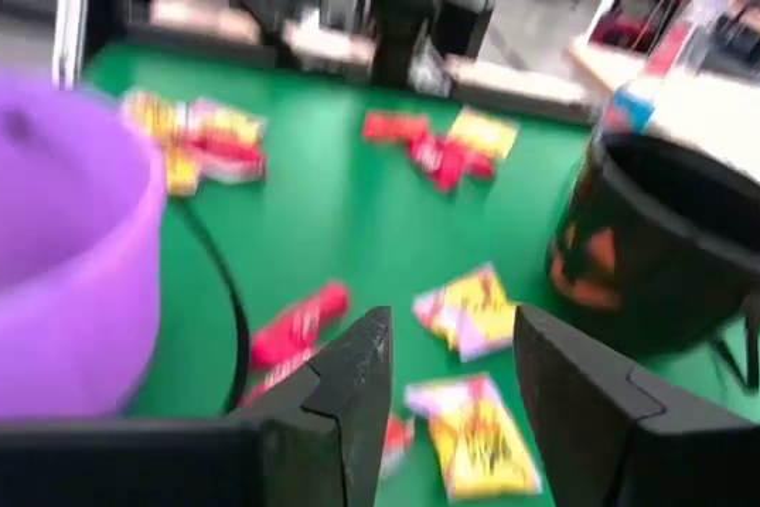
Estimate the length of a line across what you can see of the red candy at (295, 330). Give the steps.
True size ≈ 7.9 cm
Endpoints: (252, 357), (348, 297)
Apparent size = √((348 - 252)² + (357 - 297)²) = 113 px
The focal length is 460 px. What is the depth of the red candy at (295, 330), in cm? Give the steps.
Depth = focal length × true size / apparent size = 460 × 7.9 / 113 = 32.2 cm
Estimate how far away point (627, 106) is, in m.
0.549
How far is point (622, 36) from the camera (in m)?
4.072
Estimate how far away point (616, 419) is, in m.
0.064
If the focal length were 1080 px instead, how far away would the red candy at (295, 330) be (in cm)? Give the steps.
Depth = focal length × true size / apparent size = 1080 × 7.9 / 113 = 75.5 cm
